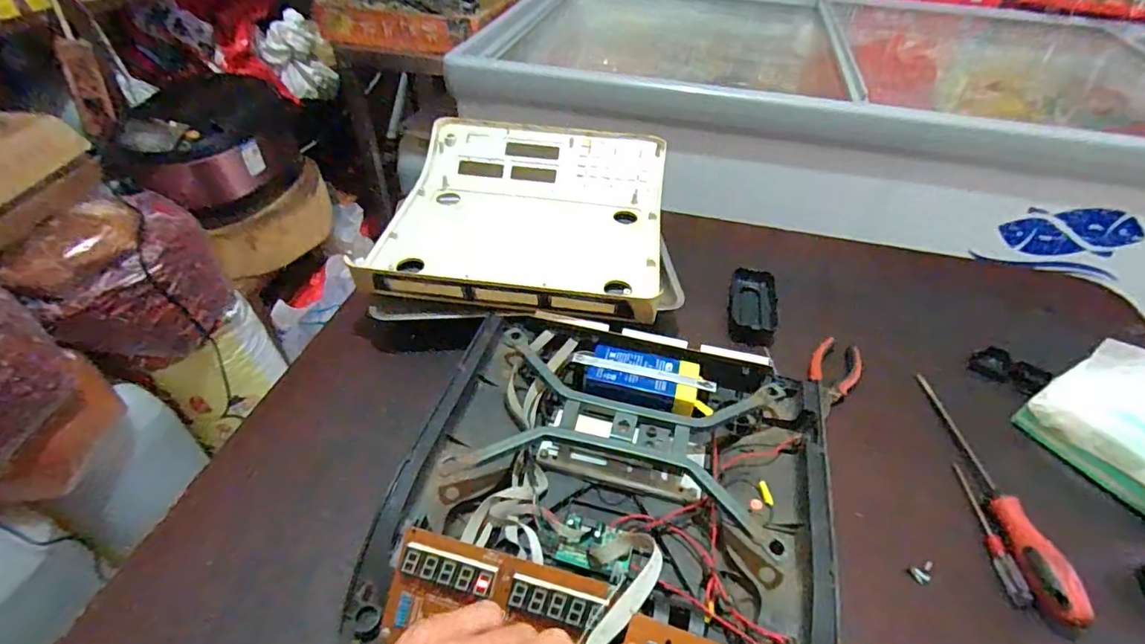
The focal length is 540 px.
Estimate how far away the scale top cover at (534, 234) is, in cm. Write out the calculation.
Edge pixels: (345, 262), (682, 293)
True size across the line of sight ≈ 42.8 cm
Size in the image = √((682 - 345)² + (293 - 262)²) = 338 px
Depth = focal length × true size / size in the image = 540 × 42.8 / 338 = 68.4 cm
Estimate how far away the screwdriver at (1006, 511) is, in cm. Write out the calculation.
Edge pixels: (924, 376), (1070, 630)
True size across the line of sight ≈ 26.2 cm
Size in the image = √((1070 - 924)² + (630 - 376)²) = 293 px
Depth = focal length × true size / size in the image = 540 × 26.2 / 293 = 48.3 cm
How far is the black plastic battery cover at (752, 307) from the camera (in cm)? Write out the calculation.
Edge pixels: (754, 269), (751, 346)
True size across the line of sight ≈ 9.3 cm
Size in the image = √((754 - 751)² + (346 - 269)²) = 77 px
Depth = focal length × true size / size in the image = 540 × 9.3 / 77 = 65.2 cm
